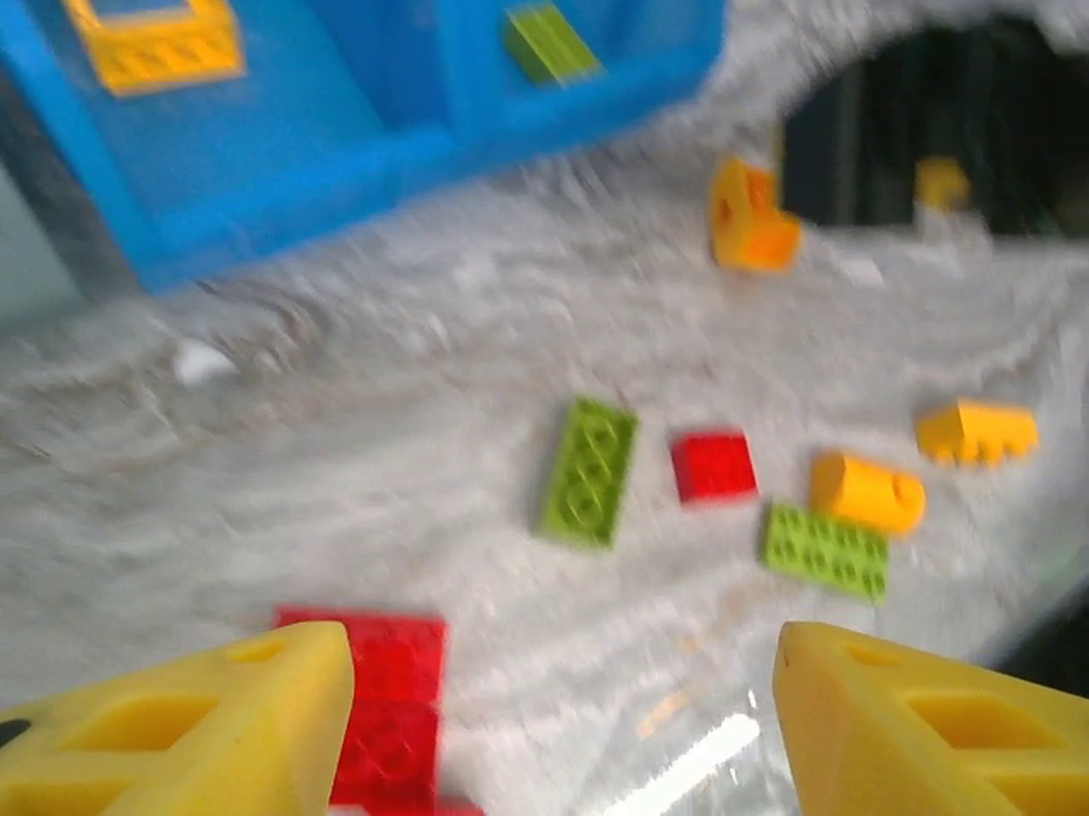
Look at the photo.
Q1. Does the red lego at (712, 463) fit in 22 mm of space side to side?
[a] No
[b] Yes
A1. a

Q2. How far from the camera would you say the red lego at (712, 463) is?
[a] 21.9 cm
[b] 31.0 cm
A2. b

